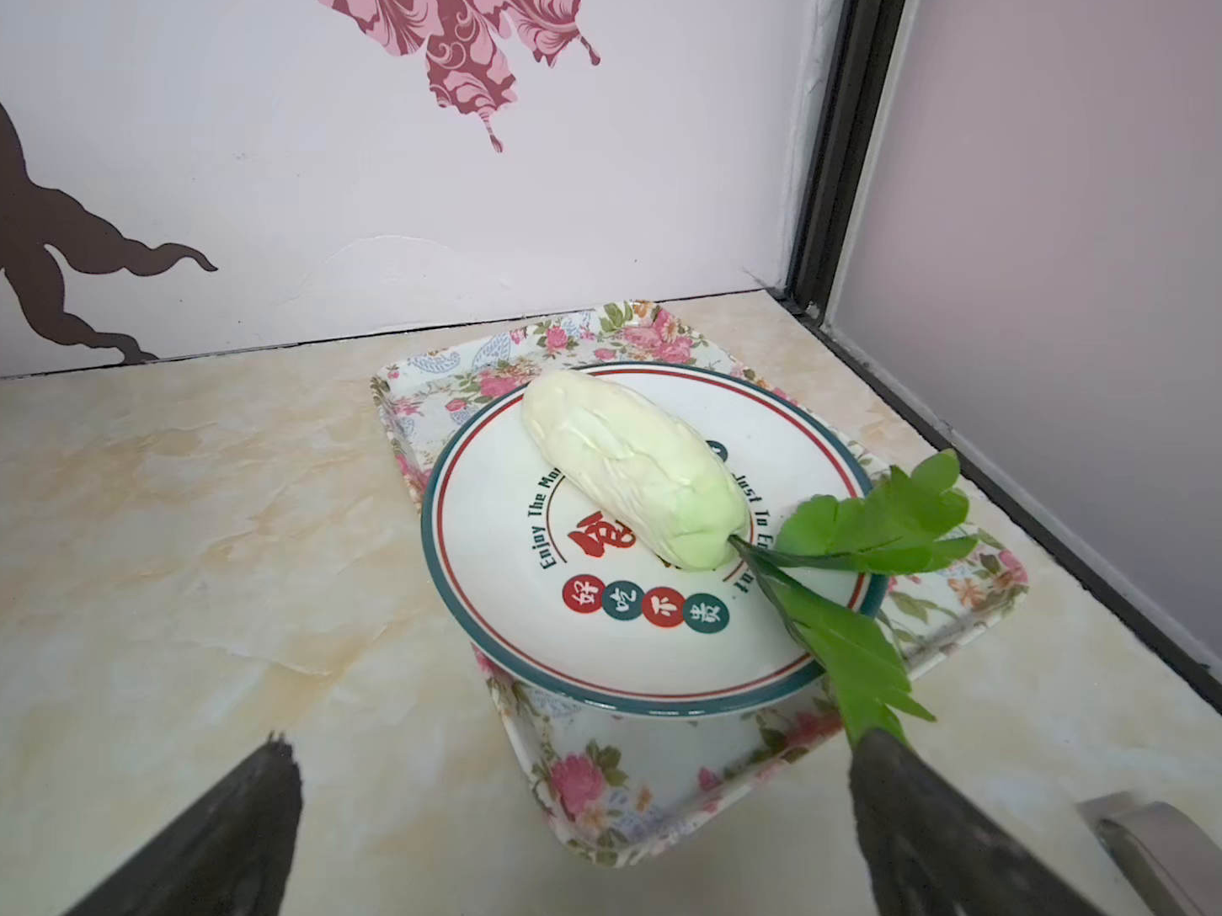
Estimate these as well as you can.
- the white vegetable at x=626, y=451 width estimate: 5.0 cm
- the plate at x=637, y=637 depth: 22.7 cm
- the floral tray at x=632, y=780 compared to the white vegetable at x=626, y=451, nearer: the floral tray
